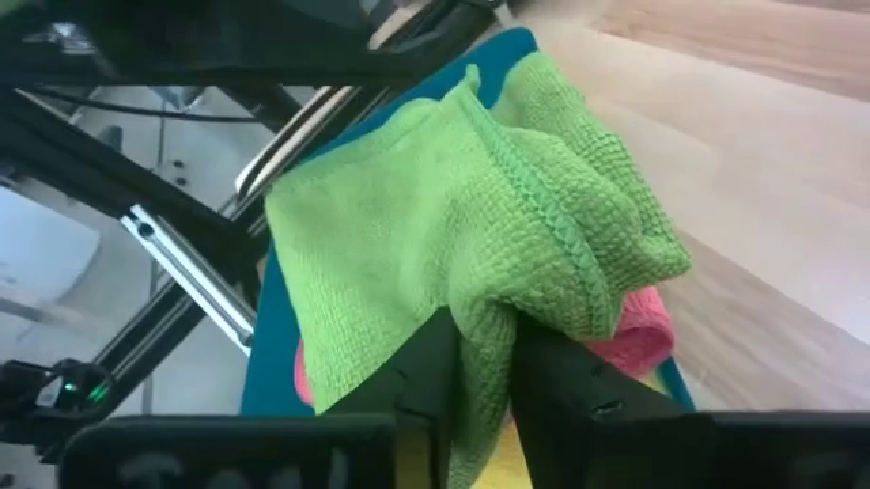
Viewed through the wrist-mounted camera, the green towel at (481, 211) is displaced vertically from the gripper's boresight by 29 millimetres up.
